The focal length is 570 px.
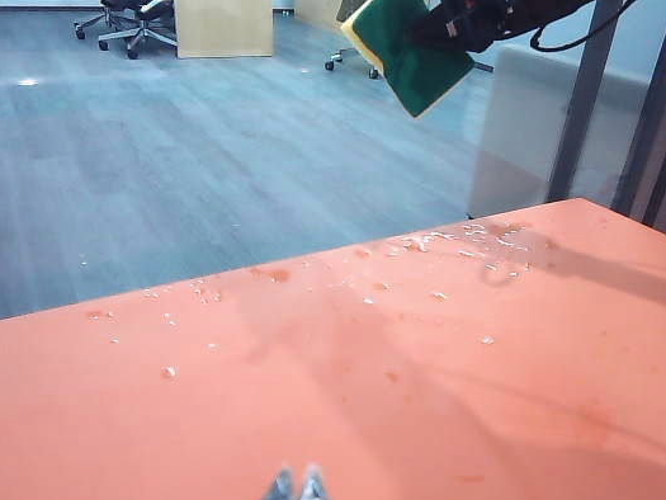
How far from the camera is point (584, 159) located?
2.715 ft

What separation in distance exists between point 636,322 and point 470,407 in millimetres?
201

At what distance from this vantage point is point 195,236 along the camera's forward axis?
1.985 metres

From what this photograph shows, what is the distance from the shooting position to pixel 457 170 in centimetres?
268.8

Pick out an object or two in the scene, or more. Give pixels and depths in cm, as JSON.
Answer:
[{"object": "orange table", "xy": [128, 440], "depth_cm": 34.3}, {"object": "sponge", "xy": [412, 45], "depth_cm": 49.3}]

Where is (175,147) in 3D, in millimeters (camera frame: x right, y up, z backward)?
(-730, 474, -2725)

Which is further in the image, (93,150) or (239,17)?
(239,17)

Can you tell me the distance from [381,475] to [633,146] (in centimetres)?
59.6

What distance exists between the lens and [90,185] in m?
2.293

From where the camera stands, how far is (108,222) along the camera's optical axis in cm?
203.3

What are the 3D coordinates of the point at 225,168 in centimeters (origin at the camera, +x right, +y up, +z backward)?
(-46.9, 35.6, -254.0)

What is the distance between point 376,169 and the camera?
8.673 feet

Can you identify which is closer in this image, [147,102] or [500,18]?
[500,18]

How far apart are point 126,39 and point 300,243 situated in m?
3.133

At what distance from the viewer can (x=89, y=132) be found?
2822 mm

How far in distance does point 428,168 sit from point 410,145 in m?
0.321

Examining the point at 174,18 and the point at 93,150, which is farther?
the point at 174,18

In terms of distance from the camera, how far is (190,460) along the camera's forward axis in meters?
0.332
